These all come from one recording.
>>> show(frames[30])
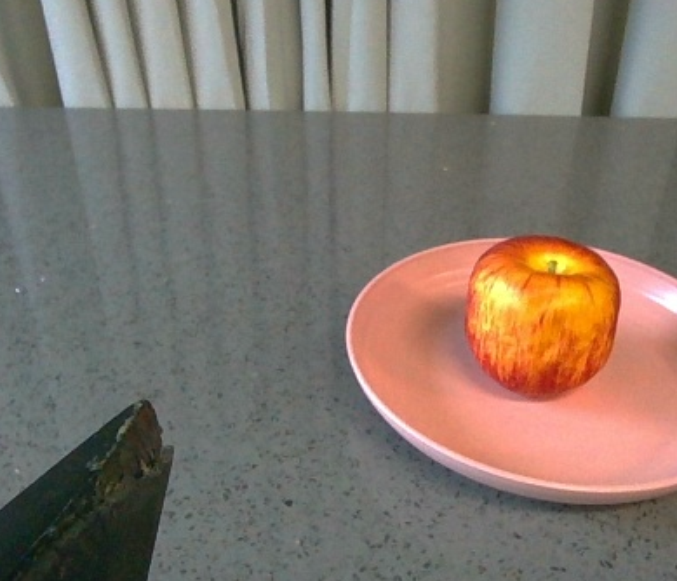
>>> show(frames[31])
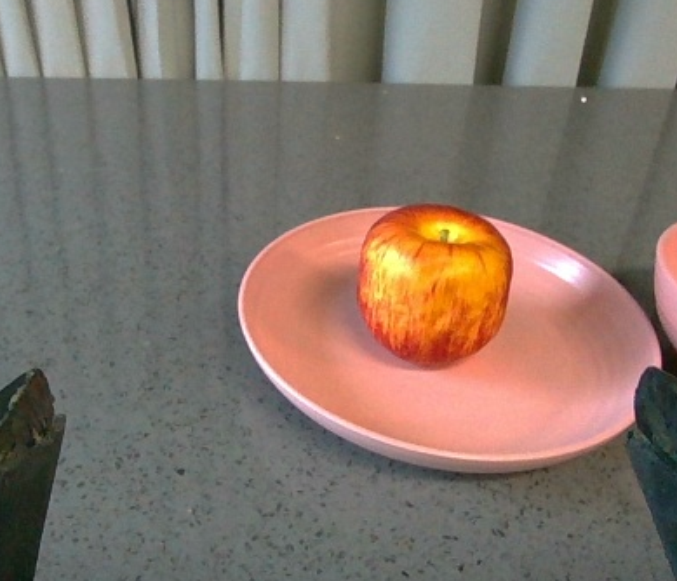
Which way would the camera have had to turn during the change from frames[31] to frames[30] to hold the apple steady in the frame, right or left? right
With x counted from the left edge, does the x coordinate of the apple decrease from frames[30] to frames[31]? yes
